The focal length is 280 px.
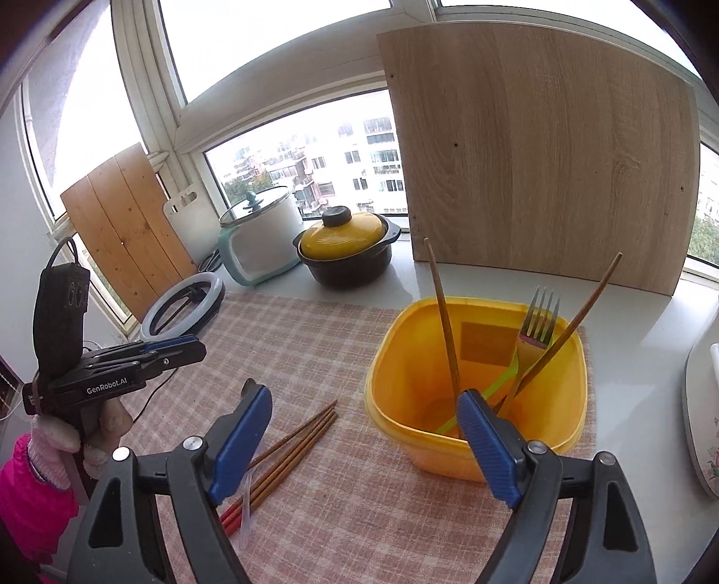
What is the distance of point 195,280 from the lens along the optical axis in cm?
61.8

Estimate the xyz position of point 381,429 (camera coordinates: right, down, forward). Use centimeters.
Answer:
(1.2, 7.0, 15.4)

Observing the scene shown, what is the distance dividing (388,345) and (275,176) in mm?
631

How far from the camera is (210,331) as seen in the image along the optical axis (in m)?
0.49

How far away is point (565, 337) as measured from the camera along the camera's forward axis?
152mm

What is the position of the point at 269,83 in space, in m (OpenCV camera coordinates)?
(-0.182, -0.451, 0.381)

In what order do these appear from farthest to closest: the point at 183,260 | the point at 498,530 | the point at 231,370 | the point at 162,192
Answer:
the point at 183,260, the point at 162,192, the point at 231,370, the point at 498,530

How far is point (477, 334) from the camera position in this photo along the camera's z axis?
218 millimetres

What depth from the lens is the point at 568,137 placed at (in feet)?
0.81

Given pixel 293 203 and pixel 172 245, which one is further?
pixel 172 245

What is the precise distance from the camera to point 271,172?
63.1 centimetres

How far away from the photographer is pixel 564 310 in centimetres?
33.3

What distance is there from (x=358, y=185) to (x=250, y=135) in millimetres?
324

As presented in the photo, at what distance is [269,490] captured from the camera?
251 mm

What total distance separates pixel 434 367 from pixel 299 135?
1.891 ft

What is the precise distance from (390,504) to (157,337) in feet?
1.75

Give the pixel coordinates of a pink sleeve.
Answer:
(36, 490)

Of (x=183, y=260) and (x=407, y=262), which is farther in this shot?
(x=183, y=260)
